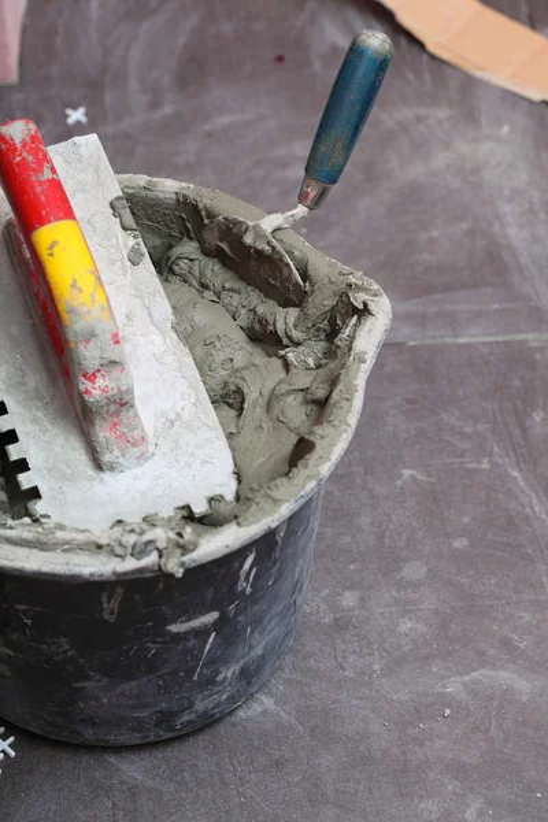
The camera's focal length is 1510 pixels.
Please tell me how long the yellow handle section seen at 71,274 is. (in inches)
My estimate is 2.3 inches.
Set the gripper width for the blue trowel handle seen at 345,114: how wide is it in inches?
I'd put it at 1.0 inches.
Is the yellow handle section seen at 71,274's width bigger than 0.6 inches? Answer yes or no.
Yes.
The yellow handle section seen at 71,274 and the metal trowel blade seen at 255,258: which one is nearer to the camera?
The closer one is the yellow handle section.
